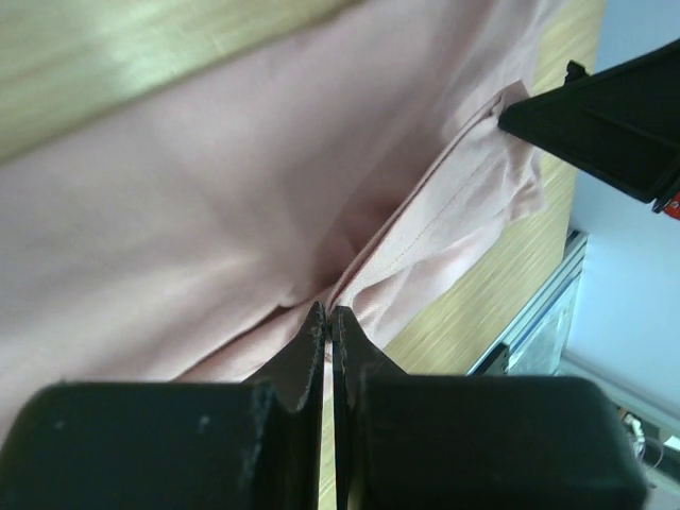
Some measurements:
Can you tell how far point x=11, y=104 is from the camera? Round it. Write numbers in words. Five inches.
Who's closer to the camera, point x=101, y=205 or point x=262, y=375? Point x=262, y=375.
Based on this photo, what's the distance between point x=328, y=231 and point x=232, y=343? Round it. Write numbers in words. Three inches.
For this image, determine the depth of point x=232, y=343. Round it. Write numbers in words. Eight inches.
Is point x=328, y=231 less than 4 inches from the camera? No.
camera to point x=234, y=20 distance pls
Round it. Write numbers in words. Six inches.
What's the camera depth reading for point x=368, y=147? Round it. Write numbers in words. Nine inches.
